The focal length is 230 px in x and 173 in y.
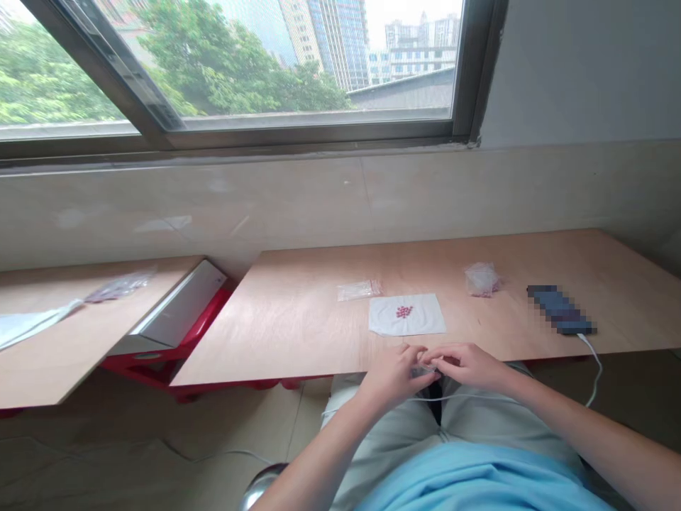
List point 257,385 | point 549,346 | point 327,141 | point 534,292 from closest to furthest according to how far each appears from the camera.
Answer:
point 549,346 < point 534,292 < point 327,141 < point 257,385

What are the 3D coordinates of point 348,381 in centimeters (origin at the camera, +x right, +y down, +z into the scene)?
(2.0, 35.2, 49.3)

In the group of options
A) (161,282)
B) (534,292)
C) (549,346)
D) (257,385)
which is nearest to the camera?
(549,346)

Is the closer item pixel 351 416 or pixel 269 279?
pixel 351 416

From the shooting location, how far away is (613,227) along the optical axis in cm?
60.1

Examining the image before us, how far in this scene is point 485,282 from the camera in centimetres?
53.1

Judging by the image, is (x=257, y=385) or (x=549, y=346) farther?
(x=257, y=385)

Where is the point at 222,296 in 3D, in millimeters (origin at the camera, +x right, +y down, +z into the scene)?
(-406, 199, 982)

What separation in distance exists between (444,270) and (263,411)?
108.8 centimetres

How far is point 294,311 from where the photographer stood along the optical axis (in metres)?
0.635

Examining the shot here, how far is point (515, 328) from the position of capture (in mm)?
425

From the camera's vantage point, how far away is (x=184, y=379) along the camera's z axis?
1.789ft

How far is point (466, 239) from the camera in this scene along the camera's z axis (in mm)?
728

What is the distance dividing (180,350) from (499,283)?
3.100 ft

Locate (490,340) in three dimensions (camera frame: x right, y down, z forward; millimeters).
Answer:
(311, 239, 420)

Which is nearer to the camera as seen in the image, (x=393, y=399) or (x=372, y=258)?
(x=393, y=399)

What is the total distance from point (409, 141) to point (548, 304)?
24.63 inches

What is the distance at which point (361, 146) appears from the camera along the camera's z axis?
0.582 m

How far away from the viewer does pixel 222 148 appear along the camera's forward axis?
0.667 metres

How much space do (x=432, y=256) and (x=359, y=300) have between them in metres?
0.297

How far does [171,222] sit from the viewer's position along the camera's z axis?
3.164ft

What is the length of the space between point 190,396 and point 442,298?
1242mm

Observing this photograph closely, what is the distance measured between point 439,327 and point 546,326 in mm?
239
